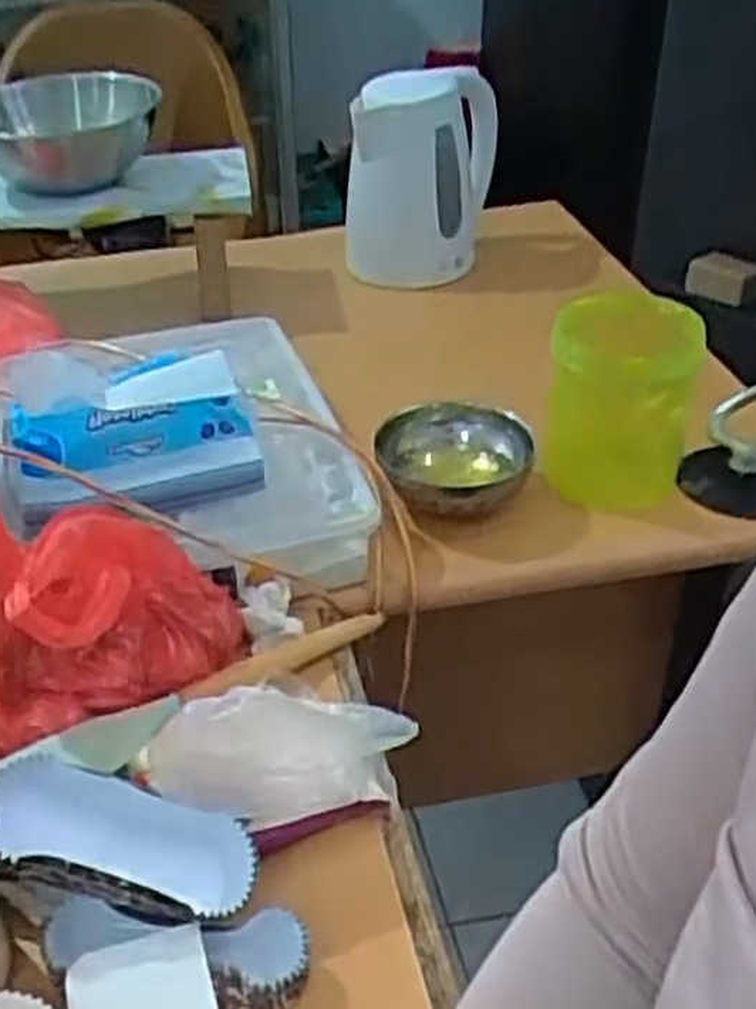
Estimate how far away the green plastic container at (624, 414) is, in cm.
94.5
